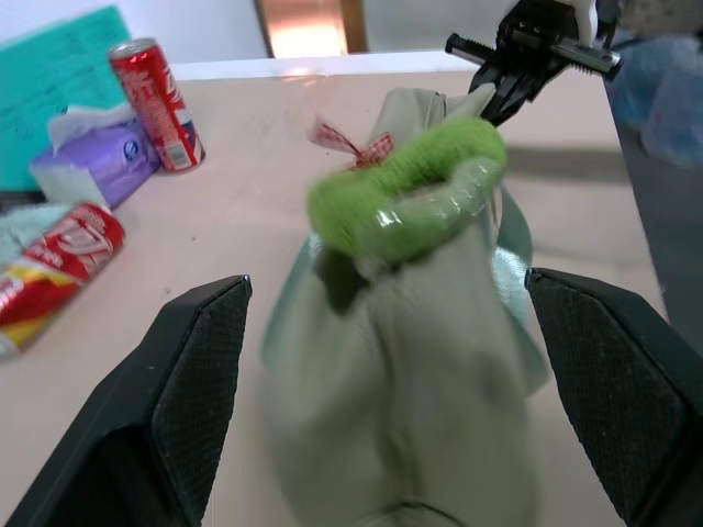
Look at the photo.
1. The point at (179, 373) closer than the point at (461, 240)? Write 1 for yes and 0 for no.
1
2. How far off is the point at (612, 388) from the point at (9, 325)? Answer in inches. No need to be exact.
roughly 16 in
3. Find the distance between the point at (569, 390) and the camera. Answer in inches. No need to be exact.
3 in from the camera.
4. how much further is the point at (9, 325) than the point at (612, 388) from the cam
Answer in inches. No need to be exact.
It's 10 in farther away.
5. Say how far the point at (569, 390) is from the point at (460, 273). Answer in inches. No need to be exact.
I'd say 2 in.
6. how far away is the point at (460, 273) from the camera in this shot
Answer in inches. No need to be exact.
It's about 5 in away.
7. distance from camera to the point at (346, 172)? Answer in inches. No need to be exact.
It's 6 in away.
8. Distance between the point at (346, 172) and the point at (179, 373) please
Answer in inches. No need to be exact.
Close to 4 in.
